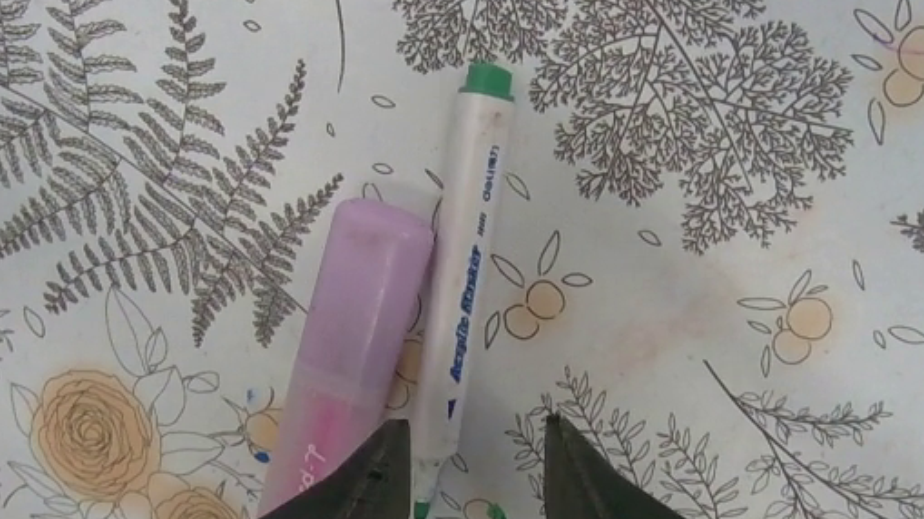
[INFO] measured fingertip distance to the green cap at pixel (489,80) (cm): 8
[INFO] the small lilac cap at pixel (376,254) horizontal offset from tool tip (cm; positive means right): -2
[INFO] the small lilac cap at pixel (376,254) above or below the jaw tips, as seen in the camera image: above
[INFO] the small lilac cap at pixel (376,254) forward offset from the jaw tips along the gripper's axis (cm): 4
